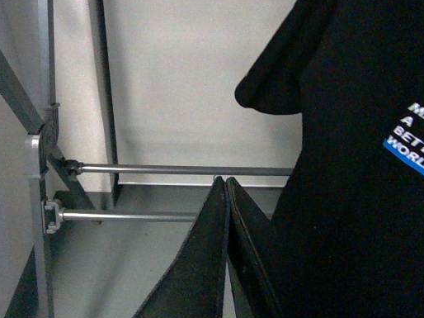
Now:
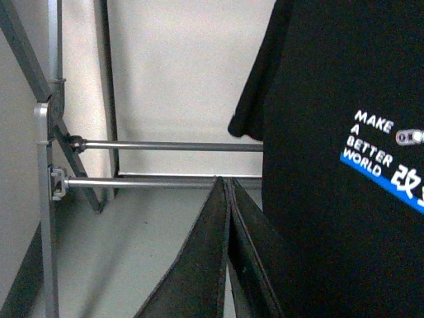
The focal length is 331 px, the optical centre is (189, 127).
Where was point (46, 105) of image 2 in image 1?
[38, 137]
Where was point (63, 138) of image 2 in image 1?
[58, 162]
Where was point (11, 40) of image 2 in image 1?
out of view
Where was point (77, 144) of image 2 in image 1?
[73, 167]
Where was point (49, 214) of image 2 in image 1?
[43, 247]
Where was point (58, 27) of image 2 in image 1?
[50, 50]
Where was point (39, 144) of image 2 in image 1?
[31, 179]
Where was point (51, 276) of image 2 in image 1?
[48, 307]
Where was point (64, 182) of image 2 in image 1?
[59, 215]
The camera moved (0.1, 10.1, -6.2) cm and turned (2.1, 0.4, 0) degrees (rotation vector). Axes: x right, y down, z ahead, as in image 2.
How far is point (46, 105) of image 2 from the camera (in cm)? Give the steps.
In image 1: (38, 137)
Lens distortion: small
With the camera's turn undone = (38, 137) rotated by (-2.1, -0.4, 0) degrees = (35, 149)
Parallax in y = 149 - 105 = 44 px
Pixels from centre = 149 - 127 = 22 px
Depth = (focal length * move down - pixels from centre * move ahead) / parallax = (331 * 10.1 - 22 * (-6.2)) / 44 = (3343.1 - (-136.4)) / 44 = 3479.5 / 44 = 79.1 cm
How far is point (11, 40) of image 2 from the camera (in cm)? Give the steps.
In image 1: out of view, so can't triangulate
Depth by eye ≈ 62.1 cm
